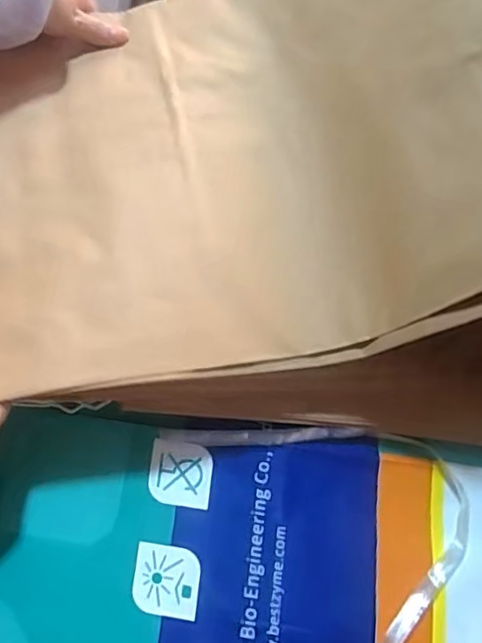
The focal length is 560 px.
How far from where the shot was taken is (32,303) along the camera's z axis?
1.269 ft

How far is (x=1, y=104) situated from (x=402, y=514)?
0.476m

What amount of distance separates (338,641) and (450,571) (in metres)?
0.101

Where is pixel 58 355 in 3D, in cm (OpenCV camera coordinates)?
(-12.9, 2.3, 36.9)

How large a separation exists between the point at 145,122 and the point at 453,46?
22.7 centimetres

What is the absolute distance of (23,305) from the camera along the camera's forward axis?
38.6cm

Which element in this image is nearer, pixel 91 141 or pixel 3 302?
pixel 3 302

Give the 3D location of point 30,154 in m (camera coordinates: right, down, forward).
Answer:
(-0.177, -0.138, 0.440)

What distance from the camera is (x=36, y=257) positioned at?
1.327 ft

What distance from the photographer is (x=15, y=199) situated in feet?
1.390

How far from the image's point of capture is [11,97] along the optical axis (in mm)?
471

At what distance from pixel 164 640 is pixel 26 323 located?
10.26 inches

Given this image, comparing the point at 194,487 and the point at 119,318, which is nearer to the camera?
the point at 119,318

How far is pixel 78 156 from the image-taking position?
444 mm

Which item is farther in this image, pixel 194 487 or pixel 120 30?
pixel 120 30

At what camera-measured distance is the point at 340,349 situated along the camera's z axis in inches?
16.31

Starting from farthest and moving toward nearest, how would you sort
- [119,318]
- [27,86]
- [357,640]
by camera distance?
[27,86], [357,640], [119,318]

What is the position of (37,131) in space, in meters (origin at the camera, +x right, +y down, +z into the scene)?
(-0.175, -0.160, 0.452)

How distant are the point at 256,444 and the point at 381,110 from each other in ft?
0.884

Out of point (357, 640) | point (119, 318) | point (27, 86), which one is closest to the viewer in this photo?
point (119, 318)

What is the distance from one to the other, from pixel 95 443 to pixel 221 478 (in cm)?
10.7

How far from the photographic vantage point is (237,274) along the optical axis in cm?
41.5

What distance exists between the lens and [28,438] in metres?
0.429
